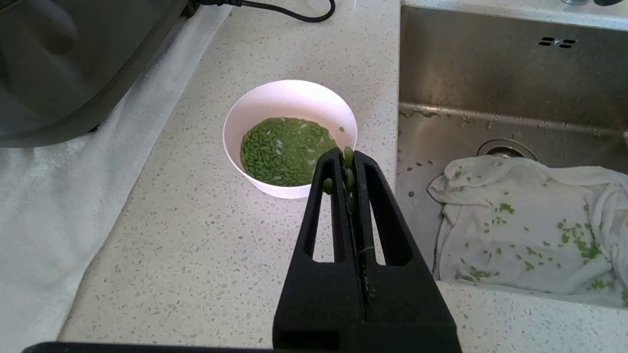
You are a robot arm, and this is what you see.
Prompt: From where the camera sits, does the spot at (29, 211) lie nearer than the sink at (503, 80)?
Response: Yes

Prompt: i need the depth for the spot at (130, 277)
[mm]
Response: 280 millimeters

Prompt: dist the sink at (503, 80) to the spot at (57, 34)? [mm]
Response: 597 millimeters

Prompt: camera to the spot at (100, 135) distance pls
[mm]
Response: 329 millimeters

Prompt: How far does the spot at (616, 192) sit from the spot at (130, 277)? [mm]
Response: 691 millimeters

Prompt: Which is further off, the spot at (57, 34) or the spot at (616, 192)?
Response: The spot at (616, 192)

Prompt: Need depth of the spot at (256, 167) from the camera. [mm]
Response: 316 millimeters

Prompt: How far is the spot at (490, 58) from where the picture was taken? [mm]
Response: 536 millimeters

